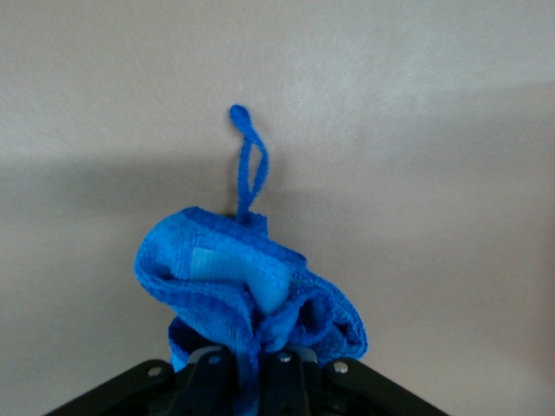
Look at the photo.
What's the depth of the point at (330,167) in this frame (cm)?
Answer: Approximately 16.6 centimeters.
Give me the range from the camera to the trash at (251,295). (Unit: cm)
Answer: Close to 11.9 centimeters.
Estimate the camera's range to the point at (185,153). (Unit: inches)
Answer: Maybe 6.3 inches.
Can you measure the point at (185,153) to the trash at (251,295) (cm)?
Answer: Just about 7.8 centimeters.
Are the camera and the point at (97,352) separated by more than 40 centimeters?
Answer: nope
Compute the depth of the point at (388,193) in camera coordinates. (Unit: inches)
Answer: Roughly 6.7 inches.
